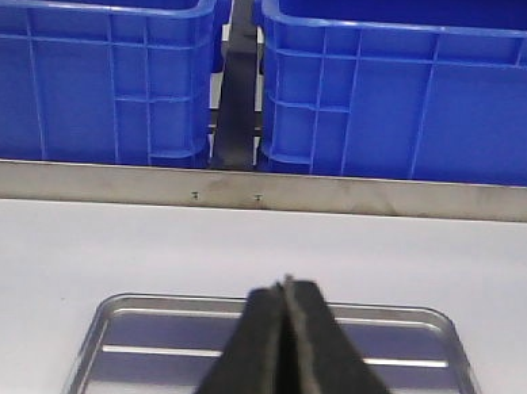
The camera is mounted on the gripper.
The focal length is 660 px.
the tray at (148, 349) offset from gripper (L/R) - 79 millimetres left.
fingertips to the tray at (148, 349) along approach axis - 241 millimetres.
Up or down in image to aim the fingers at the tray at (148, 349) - Down.
